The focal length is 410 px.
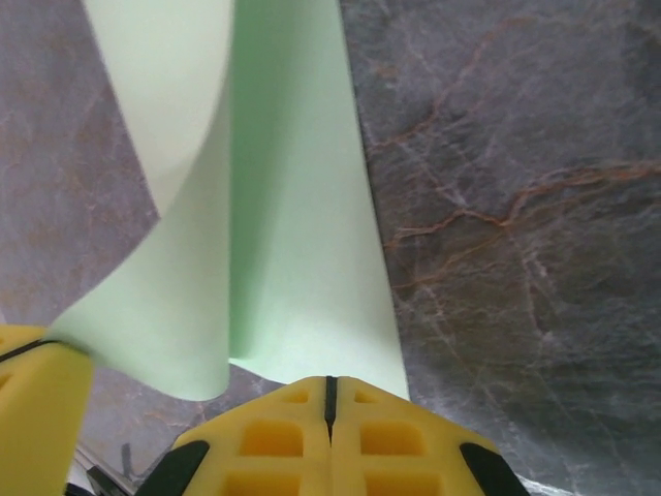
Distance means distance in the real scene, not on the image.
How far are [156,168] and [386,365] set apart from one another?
10.8 centimetres

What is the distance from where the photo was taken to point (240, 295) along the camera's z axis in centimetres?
13.6

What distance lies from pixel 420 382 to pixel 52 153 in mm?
222

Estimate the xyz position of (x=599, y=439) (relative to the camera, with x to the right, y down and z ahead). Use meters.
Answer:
(0.051, 0.037, 0.077)

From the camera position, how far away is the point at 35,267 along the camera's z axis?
32.2 centimetres

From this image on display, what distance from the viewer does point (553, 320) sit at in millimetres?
75

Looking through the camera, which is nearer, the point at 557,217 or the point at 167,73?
the point at 557,217

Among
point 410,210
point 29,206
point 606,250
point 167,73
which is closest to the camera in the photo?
point 606,250

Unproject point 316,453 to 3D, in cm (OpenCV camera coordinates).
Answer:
(-0.3, 3.2, 6.1)

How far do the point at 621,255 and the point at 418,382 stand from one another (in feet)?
0.182

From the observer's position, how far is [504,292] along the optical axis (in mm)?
79

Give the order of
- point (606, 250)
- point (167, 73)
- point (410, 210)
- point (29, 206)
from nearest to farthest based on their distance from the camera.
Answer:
point (606, 250) < point (410, 210) < point (167, 73) < point (29, 206)

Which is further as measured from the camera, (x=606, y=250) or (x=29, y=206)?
(x=29, y=206)

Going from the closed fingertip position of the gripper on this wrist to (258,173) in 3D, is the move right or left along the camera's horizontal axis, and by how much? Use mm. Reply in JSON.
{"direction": "left", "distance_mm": 21}

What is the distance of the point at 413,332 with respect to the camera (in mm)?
97

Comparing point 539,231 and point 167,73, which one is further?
point 167,73

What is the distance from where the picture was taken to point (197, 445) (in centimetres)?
6.2

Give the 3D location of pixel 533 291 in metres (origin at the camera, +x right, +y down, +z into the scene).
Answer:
(0.037, 0.009, 0.076)

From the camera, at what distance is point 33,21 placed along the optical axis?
17.4cm

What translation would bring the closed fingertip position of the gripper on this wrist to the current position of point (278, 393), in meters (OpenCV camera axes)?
(-0.012, -0.005, -0.012)

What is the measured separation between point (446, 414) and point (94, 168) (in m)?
0.180

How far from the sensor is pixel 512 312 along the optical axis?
0.079 m

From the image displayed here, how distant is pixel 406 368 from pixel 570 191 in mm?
58

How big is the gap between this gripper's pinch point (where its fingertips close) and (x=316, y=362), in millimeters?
32

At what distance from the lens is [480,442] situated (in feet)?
0.210

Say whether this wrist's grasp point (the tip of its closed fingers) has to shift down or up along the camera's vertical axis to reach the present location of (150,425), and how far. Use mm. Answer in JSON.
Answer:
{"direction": "down", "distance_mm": 84}

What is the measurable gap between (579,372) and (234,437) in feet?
0.208
